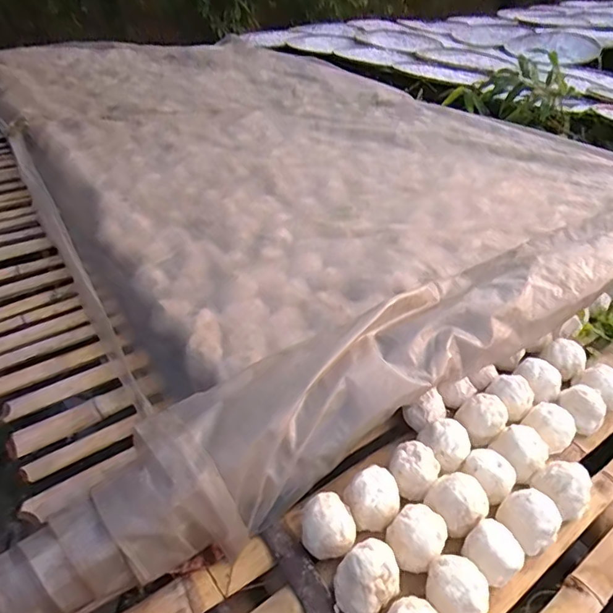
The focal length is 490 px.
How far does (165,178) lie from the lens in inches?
51.63

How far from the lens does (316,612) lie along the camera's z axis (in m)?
0.554

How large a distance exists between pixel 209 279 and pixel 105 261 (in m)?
0.260

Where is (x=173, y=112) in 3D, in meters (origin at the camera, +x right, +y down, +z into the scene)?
(-0.494, -0.724, 1.817)

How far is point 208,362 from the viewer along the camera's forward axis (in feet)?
2.595

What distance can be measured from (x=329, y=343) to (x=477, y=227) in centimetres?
68.1

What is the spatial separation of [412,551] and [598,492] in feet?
1.067

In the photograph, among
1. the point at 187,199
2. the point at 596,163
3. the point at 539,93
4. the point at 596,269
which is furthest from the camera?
the point at 539,93

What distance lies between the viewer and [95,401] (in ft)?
2.554

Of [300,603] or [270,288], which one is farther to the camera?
[270,288]

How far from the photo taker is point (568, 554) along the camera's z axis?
64.3cm

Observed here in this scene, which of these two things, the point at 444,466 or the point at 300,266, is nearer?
the point at 444,466

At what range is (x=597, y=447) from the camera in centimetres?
77.5

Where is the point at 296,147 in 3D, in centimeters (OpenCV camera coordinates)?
(-3.2, -52.6, 161.7)

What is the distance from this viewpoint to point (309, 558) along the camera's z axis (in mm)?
608

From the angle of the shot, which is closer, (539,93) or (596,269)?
(596,269)

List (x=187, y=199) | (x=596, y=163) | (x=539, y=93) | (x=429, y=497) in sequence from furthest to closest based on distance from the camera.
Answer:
1. (x=539, y=93)
2. (x=596, y=163)
3. (x=187, y=199)
4. (x=429, y=497)

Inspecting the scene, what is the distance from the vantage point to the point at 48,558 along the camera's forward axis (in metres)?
0.506

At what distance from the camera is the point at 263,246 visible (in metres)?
1.073

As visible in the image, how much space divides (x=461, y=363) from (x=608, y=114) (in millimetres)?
1788

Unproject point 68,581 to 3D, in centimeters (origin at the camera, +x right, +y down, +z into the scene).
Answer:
(-24.8, 28.8, 51.0)

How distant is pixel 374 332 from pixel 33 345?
1.954ft

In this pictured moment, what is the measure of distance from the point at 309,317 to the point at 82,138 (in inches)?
42.49
